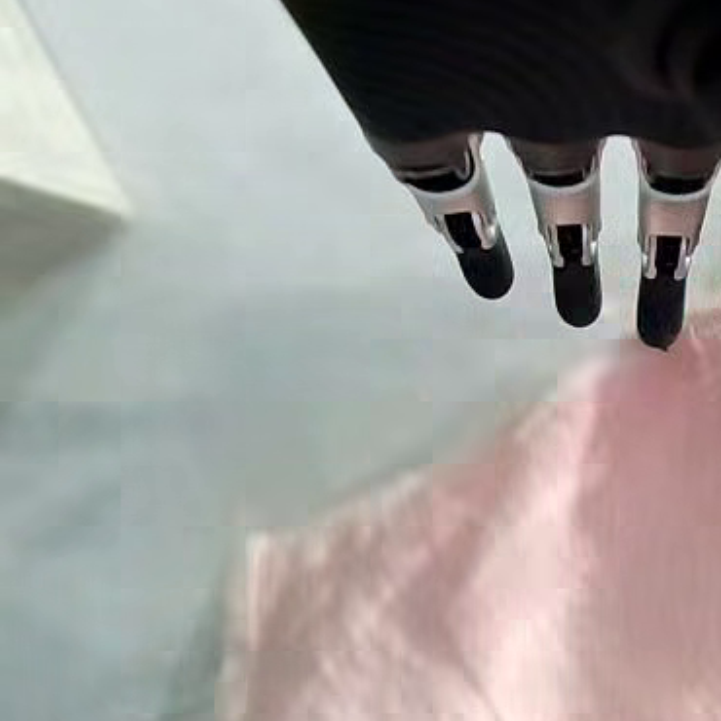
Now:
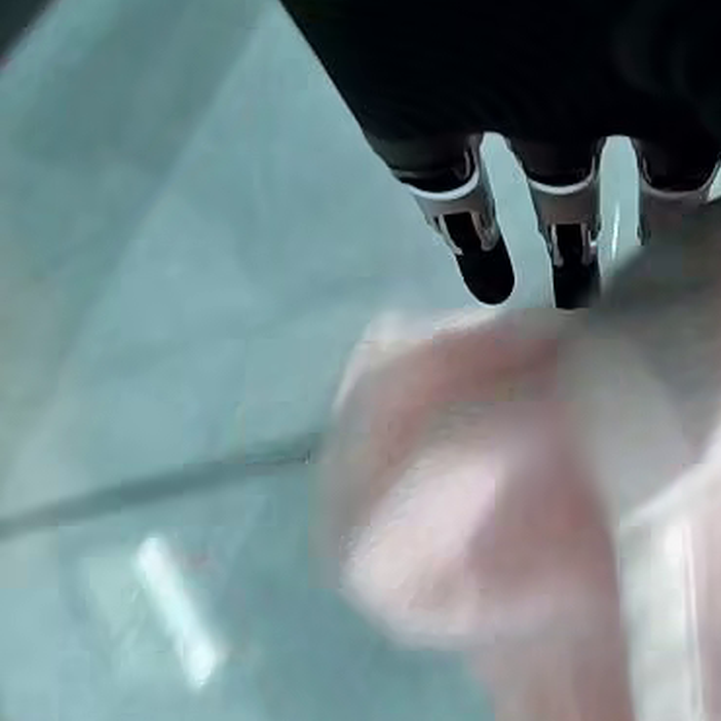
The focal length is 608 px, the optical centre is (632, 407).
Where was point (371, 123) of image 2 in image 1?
on the gripper
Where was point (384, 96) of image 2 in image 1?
on the gripper
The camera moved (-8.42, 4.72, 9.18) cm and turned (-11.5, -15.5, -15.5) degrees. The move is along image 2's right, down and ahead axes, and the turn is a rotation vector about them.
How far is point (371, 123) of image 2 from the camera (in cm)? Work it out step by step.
Same point in image 1: it moves with the camera, so can't triangulate
Depth by eye ~ 8.8 cm
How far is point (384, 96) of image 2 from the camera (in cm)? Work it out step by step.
Same point in image 1: it moves with the camera, so can't triangulate
Depth by eye ~ 8.0 cm
